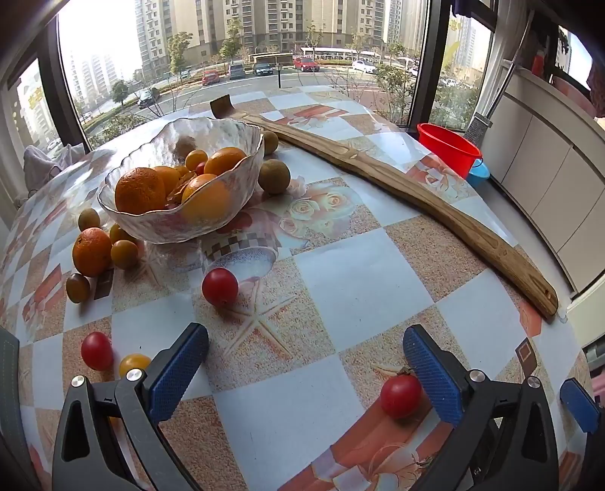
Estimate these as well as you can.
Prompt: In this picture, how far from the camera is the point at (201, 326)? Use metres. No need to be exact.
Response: It's roughly 0.10 m from the lens.

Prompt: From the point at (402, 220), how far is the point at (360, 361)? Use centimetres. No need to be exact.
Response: Somewhere around 11 cm.

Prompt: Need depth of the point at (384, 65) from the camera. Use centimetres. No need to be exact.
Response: Its depth is about 103 cm.

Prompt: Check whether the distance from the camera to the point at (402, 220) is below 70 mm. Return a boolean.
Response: False

